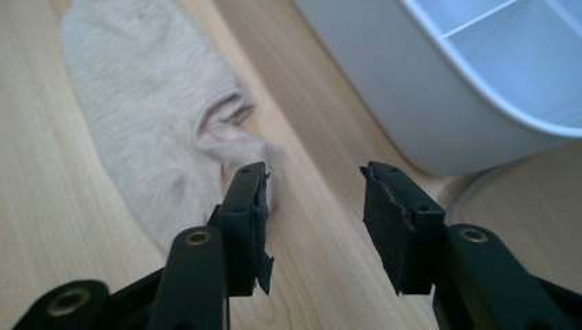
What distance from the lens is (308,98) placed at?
180 millimetres

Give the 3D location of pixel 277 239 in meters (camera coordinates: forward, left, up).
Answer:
(0.157, 0.007, -0.039)

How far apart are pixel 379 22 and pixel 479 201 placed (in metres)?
0.114

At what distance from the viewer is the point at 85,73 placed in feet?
0.587

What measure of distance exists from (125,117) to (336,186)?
12.8 centimetres

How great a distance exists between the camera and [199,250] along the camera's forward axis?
64 millimetres

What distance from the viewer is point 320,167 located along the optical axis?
0.169m

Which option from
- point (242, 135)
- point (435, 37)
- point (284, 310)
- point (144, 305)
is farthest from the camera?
point (242, 135)

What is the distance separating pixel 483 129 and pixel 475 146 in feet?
0.041

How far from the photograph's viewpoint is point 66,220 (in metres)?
0.156

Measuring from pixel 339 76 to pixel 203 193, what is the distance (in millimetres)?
107

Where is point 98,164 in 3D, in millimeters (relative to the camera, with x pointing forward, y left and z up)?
(164, 107, 0)

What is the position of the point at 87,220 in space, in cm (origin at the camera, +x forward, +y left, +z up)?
(15.6, 10.7, -2.9)

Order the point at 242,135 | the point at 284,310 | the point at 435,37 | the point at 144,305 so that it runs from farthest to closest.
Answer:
the point at 242,135 > the point at 284,310 > the point at 435,37 > the point at 144,305

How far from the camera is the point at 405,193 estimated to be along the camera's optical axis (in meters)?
0.077

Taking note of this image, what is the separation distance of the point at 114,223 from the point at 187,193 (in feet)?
0.132

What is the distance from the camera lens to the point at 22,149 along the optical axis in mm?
165

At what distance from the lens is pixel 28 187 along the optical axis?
0.523ft

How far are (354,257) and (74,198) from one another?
15.2cm

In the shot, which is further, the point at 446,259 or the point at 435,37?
the point at 435,37

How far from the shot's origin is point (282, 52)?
18.8cm

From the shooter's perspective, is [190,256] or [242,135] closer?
[190,256]

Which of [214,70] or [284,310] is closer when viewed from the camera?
[284,310]
